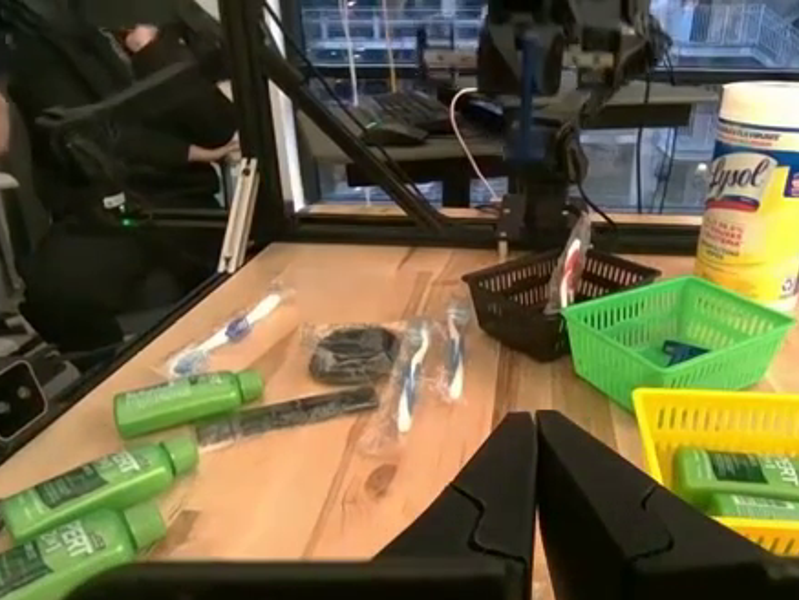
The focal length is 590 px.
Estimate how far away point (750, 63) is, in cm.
318.7
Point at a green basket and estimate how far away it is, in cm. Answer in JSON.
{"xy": [679, 310], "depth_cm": 54.6}
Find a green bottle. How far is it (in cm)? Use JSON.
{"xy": [117, 482], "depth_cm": 33.7}
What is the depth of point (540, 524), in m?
0.093
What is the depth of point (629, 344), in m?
0.520
